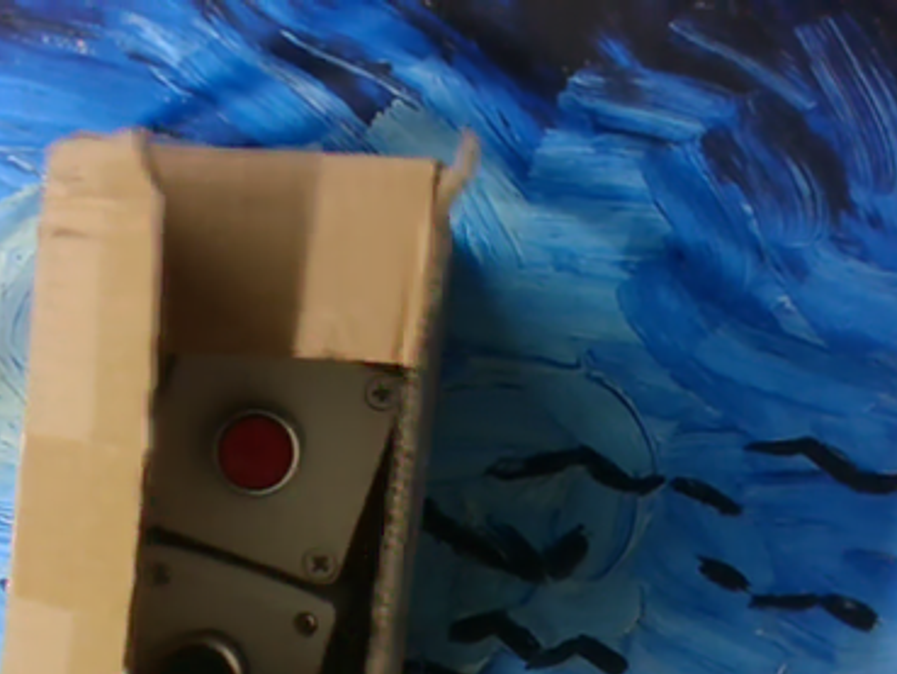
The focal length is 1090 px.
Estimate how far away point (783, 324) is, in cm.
42.4
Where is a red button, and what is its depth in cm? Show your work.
Pixel: (261, 451)
Endpoints: (217, 452), (297, 452)
Size in the image = 297 - 217 = 80 px
Physical size ~ 2.5 cm
Distance from the camera = focal length * physical size / size in the image = 1090 * 2.5 / 80 = 34.1 cm
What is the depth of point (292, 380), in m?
0.346
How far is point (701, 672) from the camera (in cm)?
43.1
